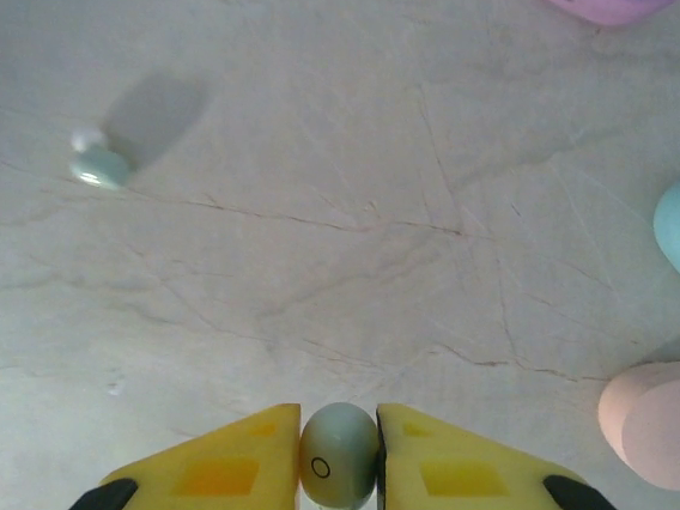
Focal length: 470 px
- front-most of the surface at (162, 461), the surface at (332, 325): the surface at (162, 461)
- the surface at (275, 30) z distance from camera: 7.1 in
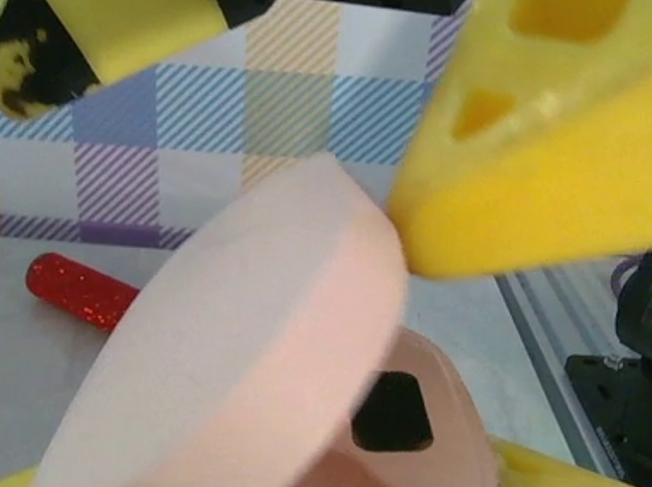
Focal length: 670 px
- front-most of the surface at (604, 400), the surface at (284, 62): the surface at (604, 400)
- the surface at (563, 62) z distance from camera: 2.4 in
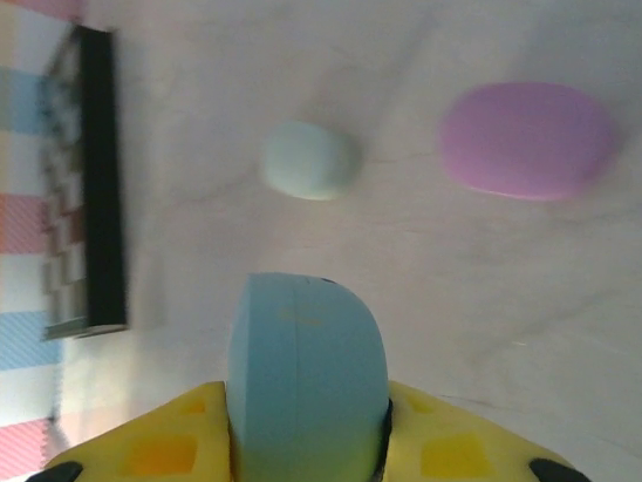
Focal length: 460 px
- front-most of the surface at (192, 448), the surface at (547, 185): the surface at (192, 448)
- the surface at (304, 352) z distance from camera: 2.9 in
